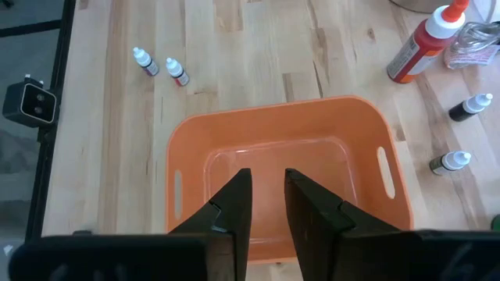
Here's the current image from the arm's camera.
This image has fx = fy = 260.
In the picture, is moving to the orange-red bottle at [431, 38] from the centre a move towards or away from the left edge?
away from
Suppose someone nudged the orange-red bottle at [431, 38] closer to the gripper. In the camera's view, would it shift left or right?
left
